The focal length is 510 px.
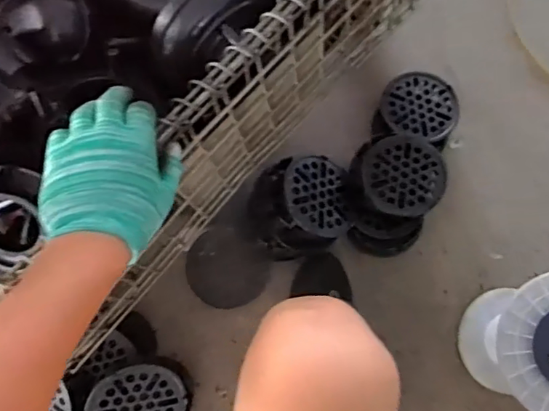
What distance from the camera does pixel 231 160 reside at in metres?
0.664

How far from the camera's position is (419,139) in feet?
2.634

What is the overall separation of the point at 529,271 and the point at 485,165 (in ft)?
0.656

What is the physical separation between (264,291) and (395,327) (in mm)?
226

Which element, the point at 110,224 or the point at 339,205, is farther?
the point at 339,205

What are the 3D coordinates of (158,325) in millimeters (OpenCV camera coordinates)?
(-188, 199, 849)

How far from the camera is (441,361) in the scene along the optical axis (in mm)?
802

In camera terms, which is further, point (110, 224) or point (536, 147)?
point (536, 147)

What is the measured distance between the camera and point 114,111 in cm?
47.5

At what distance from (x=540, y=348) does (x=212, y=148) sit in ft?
1.537

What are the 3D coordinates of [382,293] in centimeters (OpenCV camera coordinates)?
(18.1, 14.7, 82.6)

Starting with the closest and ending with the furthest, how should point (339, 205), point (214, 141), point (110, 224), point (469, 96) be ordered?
1. point (110, 224)
2. point (214, 141)
3. point (339, 205)
4. point (469, 96)

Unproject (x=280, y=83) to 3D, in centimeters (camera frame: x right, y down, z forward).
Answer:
(0.9, -14.4, 61.0)

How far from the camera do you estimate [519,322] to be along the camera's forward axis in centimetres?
60.7

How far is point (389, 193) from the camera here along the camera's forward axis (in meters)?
0.784

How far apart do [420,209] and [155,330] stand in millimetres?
473

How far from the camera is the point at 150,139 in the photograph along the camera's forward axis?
466mm

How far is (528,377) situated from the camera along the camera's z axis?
594mm

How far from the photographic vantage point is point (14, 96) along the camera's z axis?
52.2 centimetres

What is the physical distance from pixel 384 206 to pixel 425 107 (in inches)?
8.21

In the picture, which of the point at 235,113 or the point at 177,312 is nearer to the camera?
the point at 235,113

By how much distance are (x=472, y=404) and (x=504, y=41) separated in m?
0.629

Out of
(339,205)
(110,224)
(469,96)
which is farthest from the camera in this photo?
(469,96)
